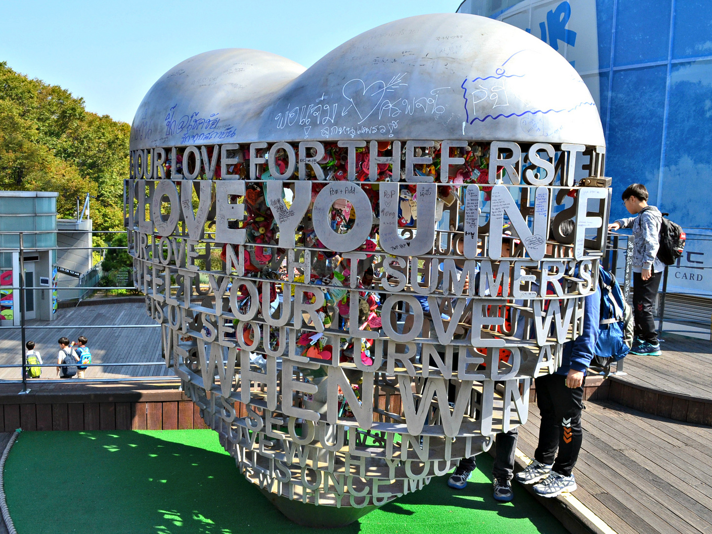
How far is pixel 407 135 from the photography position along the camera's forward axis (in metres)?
3.15

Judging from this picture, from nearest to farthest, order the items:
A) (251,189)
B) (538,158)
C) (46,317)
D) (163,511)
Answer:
(538,158) < (251,189) < (163,511) < (46,317)

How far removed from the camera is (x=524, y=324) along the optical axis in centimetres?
423

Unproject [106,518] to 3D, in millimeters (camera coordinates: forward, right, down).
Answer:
(4479, -1881, 1900)

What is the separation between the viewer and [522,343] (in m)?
3.45

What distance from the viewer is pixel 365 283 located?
3859 mm

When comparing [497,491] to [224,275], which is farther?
[497,491]

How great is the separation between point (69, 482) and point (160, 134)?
3068 millimetres

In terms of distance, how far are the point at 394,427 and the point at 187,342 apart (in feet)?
6.79

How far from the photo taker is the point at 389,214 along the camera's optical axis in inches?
127

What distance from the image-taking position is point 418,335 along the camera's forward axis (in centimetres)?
334

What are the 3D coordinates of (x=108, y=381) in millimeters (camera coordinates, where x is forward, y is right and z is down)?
(6352, -2652, 1229)

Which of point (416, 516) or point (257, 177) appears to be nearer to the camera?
point (257, 177)

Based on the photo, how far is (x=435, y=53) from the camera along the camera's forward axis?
10.6ft

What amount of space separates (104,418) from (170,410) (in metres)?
0.66

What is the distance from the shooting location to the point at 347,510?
426cm

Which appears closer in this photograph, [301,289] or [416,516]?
[301,289]

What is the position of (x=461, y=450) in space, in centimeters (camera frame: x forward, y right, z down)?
(377, 67, 117)

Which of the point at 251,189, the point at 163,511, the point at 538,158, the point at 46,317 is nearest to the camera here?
the point at 538,158

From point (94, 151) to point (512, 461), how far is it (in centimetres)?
4247

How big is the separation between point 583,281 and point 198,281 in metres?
2.66

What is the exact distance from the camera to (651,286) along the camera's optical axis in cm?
649

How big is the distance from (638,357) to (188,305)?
591cm
